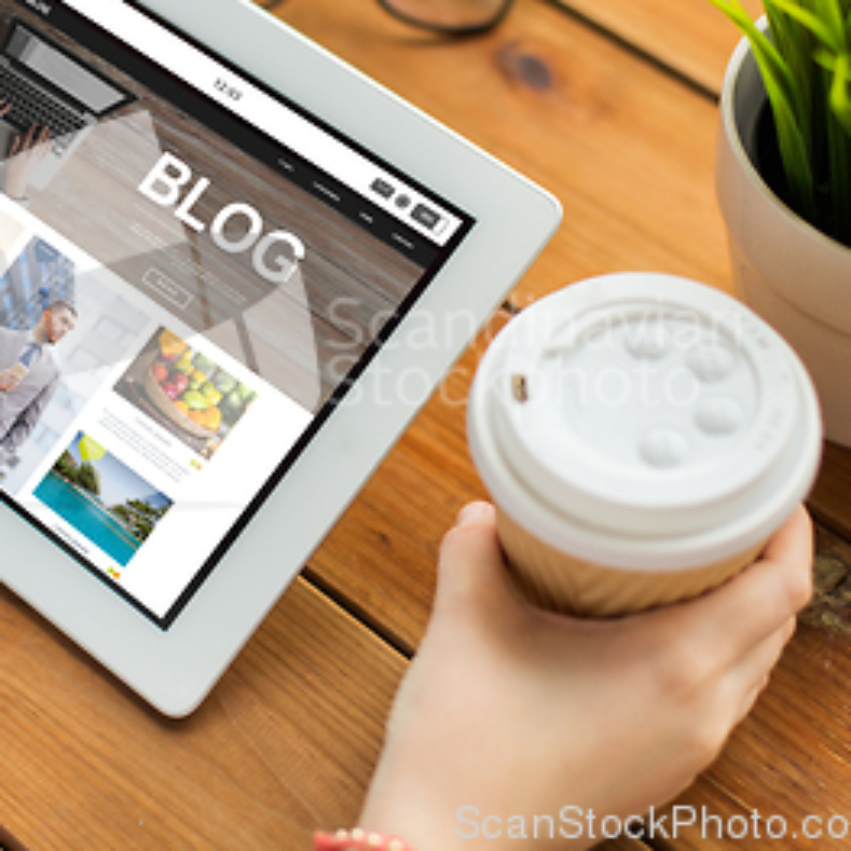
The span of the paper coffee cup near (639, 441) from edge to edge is 7.5 cm.
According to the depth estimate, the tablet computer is 46.7 cm from the camera.
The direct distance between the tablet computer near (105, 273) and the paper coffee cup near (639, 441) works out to 17.0 cm.
